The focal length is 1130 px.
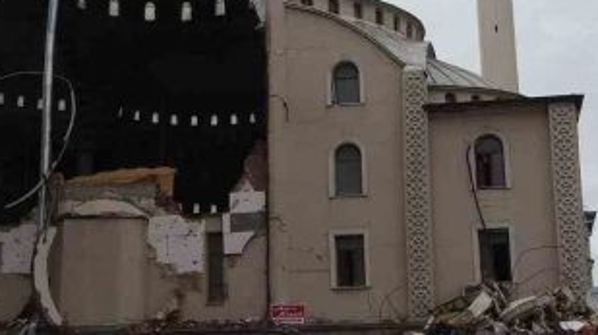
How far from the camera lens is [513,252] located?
23478mm

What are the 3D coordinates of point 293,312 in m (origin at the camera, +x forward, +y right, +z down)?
(23.82, -0.12, 3.01)

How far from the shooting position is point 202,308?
24769mm

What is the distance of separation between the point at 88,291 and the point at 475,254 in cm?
840

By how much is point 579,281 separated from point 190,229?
8.37 m

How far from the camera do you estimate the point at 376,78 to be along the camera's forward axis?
2445 centimetres

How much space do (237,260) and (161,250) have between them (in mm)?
1825

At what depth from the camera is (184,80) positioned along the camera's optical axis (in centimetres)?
3461

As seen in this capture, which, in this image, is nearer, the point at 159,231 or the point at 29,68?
the point at 159,231

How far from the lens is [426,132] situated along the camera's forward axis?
23983 millimetres

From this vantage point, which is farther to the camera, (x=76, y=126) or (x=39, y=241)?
(x=76, y=126)

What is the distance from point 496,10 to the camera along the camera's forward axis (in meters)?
40.4

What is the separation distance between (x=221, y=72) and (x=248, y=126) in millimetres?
2067

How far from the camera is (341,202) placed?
24140mm

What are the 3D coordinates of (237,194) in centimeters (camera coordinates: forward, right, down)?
(2497, -136, 59)

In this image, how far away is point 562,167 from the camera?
23440 mm

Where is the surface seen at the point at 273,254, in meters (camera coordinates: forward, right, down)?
(24.19, -0.54, 1.84)

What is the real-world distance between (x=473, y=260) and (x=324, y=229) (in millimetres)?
3157

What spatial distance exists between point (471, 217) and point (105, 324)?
8.16 m

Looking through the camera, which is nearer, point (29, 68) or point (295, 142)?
point (295, 142)

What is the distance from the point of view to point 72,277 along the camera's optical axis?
25033 millimetres
